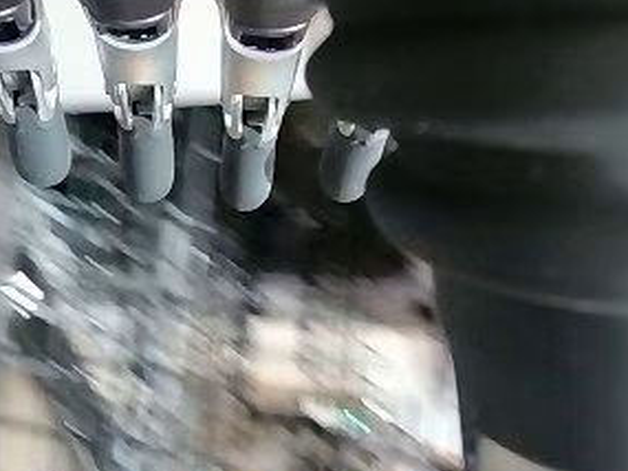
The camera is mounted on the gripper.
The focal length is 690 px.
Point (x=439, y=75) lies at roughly 62 millimetres from the camera.
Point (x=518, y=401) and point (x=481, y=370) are 5 millimetres apart.
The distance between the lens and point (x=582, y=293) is 65 millimetres.
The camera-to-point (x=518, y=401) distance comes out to 79 millimetres.
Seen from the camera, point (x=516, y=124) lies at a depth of 60 millimetres.
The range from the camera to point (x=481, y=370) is 82 millimetres.
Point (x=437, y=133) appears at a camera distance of 65 millimetres.
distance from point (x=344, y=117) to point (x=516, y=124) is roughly 18 millimetres
